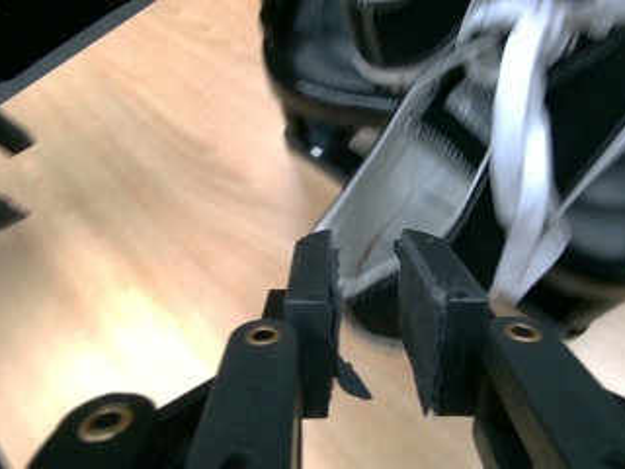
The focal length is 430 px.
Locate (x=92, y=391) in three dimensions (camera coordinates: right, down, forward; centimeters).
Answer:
(-15.1, 10.9, 29.7)

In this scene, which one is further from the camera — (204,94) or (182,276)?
(204,94)

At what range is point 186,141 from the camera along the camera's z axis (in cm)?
38.6

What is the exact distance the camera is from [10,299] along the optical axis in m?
0.339

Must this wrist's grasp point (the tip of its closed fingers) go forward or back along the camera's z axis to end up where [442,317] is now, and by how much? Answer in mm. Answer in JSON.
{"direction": "back", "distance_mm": 40}

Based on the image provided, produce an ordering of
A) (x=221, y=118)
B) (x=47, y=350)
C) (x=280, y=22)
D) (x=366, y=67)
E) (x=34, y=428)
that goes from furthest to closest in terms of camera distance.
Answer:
(x=221, y=118)
(x=47, y=350)
(x=34, y=428)
(x=280, y=22)
(x=366, y=67)

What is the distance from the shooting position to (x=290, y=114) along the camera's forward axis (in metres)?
0.334

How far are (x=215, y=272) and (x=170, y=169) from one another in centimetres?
11.1

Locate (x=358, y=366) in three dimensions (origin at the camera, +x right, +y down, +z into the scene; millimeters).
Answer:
(31, 88, 281)

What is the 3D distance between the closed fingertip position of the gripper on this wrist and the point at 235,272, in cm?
22.4

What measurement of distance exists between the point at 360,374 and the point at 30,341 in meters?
0.245

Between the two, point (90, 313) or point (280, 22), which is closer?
point (280, 22)

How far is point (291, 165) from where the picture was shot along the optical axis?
1.181ft

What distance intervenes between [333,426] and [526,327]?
0.737 ft

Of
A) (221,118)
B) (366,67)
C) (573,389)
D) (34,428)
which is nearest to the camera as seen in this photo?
(573,389)

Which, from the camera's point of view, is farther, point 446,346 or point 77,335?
point 77,335

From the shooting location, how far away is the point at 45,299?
33.5 cm

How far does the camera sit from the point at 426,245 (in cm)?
9.4

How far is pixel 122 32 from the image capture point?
0.465 meters

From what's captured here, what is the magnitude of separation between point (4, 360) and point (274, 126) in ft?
0.906

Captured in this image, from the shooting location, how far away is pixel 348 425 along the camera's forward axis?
0.873 ft

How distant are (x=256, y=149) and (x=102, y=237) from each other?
146 millimetres

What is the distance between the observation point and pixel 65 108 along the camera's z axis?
42.6cm

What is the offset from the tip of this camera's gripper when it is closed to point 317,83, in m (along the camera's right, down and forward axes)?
(-0.011, -0.101, 0.146)

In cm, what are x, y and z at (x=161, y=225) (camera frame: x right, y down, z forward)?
(-12.3, -0.7, 35.0)

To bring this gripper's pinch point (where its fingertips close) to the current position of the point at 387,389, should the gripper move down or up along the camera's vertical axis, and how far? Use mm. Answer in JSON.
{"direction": "down", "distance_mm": 92}

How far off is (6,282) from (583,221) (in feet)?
1.318
